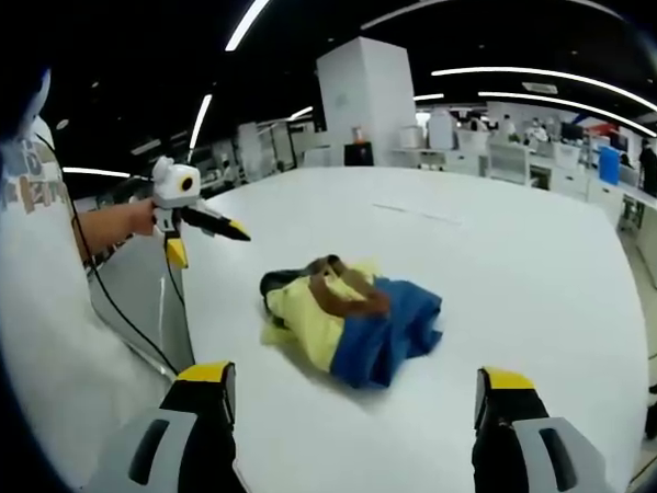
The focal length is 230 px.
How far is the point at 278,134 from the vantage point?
525.6cm

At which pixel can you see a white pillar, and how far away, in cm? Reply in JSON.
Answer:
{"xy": [363, 93], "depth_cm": 276.1}

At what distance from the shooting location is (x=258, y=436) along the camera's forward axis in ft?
0.512

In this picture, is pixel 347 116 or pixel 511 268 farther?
pixel 347 116

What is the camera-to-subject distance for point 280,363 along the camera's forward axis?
0.241 metres

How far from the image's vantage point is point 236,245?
61.1 centimetres

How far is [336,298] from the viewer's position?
23.8 cm

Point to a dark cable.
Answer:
[123,316]

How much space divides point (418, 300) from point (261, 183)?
1.680 m

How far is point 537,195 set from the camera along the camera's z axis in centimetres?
57.6

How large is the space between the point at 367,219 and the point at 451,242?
0.235m

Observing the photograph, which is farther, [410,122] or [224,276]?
[410,122]

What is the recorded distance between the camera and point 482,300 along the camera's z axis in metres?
0.255

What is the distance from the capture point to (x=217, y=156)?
16.668 ft

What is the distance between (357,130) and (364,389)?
10.664ft

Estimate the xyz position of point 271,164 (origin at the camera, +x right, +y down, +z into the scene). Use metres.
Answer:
(-1.478, -2.092, 5.598)

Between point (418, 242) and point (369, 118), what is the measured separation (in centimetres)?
305.3

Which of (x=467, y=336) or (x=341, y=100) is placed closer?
(x=467, y=336)

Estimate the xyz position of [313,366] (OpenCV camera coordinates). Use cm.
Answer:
(-1.9, 13.1, 23.1)
